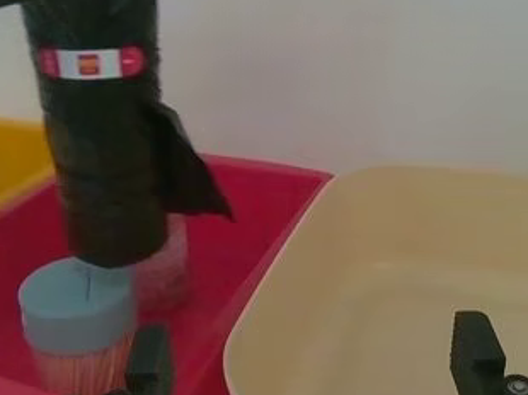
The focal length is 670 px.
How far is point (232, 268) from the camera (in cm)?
46.0
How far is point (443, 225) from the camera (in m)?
0.439
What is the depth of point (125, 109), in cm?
24.9
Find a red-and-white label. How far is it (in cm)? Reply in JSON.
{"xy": [65, 63], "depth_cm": 23.6}
